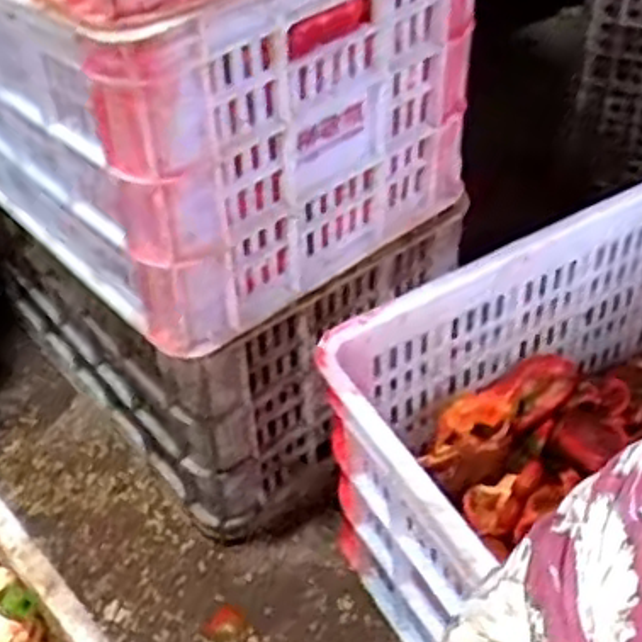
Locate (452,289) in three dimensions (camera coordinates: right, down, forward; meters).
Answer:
(0.114, -0.028, 0.833)

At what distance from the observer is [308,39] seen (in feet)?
2.206

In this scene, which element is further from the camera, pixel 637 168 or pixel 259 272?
pixel 637 168

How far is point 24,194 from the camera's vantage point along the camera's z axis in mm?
883

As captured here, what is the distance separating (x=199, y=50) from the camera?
606 mm

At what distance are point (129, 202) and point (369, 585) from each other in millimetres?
465

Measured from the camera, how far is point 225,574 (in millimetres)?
965

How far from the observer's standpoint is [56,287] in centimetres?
102.9

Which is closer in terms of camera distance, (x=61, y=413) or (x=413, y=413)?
(x=413, y=413)

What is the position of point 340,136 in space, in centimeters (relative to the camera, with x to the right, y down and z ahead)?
(1.6, -14.8, 76.2)

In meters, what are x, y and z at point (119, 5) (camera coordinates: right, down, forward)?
(-0.122, -0.192, 0.567)

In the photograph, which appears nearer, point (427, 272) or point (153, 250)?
point (153, 250)

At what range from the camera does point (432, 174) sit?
0.870m

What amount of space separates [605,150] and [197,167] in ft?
2.437

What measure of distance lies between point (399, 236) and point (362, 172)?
108mm

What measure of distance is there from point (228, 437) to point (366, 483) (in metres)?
0.156

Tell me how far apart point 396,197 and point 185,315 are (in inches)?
8.86

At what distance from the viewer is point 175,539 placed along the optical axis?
100.1cm

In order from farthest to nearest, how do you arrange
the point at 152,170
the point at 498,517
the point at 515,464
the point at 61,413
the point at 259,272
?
1. the point at 61,413
2. the point at 515,464
3. the point at 498,517
4. the point at 259,272
5. the point at 152,170

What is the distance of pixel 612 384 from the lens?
3.145 feet

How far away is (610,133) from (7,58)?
801 millimetres

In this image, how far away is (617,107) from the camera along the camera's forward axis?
3.991 feet

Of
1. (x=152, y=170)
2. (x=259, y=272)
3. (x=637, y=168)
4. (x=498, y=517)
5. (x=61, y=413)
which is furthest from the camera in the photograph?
(x=637, y=168)
